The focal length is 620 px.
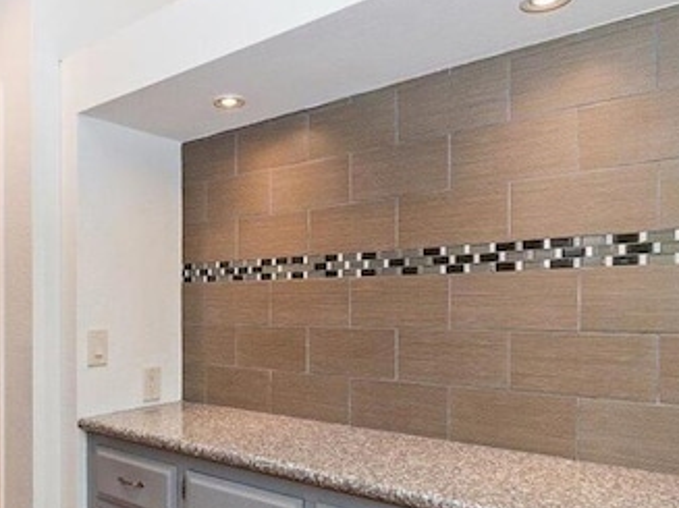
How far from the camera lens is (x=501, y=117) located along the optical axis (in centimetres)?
179

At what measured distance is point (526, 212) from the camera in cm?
175

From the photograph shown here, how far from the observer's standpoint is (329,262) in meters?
2.06

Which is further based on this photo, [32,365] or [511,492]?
[32,365]

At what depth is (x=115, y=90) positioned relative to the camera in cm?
190

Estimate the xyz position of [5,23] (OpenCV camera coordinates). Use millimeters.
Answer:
(-1172, -807, 2085)

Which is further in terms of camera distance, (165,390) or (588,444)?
(165,390)

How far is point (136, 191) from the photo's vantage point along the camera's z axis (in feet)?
7.29

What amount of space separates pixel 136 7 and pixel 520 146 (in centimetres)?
145

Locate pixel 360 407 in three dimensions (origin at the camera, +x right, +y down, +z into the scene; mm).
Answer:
(57, 487, 1949)

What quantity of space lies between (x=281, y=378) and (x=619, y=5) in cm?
138

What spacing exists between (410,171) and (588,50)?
1.70 ft

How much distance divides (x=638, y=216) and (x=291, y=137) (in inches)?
42.0

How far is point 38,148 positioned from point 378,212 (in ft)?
3.74

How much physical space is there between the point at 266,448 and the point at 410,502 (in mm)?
464

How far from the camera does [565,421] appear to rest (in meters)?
1.64

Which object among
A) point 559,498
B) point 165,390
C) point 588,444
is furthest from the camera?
point 165,390

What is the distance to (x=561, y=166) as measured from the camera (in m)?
1.71

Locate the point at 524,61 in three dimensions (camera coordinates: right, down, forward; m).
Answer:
(0.45, -0.49, 1.77)

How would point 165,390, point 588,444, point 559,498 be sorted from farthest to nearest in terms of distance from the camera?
point 165,390 → point 588,444 → point 559,498

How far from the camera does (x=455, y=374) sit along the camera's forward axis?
1802 millimetres

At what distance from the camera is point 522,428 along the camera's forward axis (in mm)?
1693

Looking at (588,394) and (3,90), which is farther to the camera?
(3,90)
